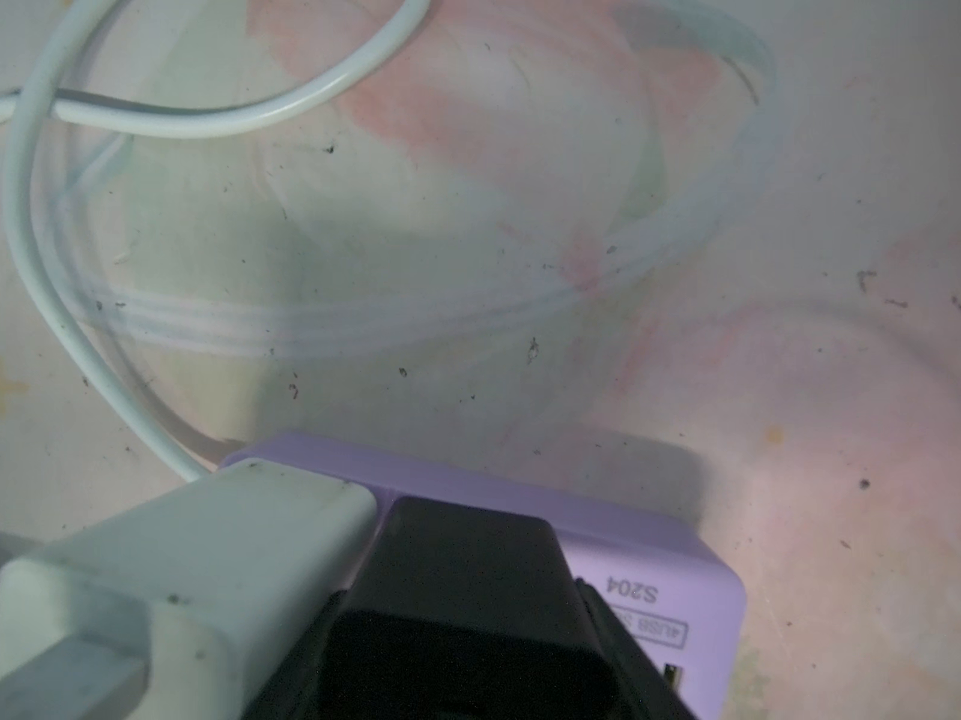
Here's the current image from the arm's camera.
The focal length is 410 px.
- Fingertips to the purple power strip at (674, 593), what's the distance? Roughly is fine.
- ~6 centimeters.
